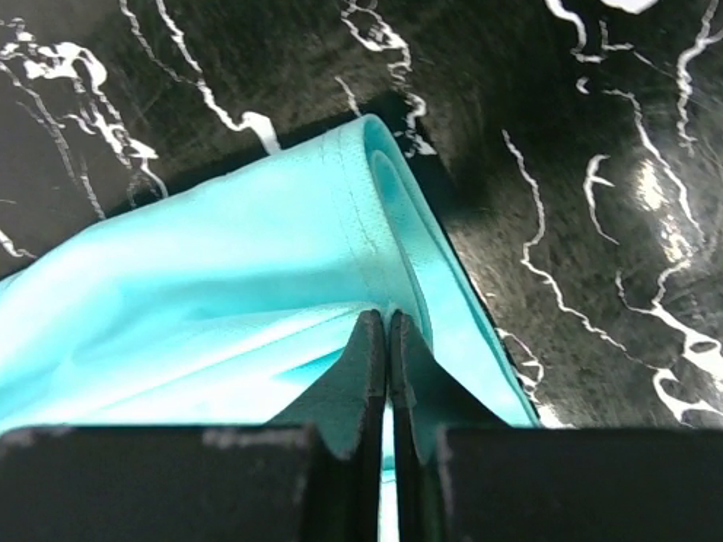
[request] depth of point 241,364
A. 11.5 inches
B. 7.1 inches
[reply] B
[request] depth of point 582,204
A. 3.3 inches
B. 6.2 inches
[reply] B
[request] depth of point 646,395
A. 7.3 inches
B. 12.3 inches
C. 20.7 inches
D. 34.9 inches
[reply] A
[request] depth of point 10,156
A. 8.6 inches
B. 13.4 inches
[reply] A
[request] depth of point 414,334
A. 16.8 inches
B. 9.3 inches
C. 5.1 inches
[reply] C
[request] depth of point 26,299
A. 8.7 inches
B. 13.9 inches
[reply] A
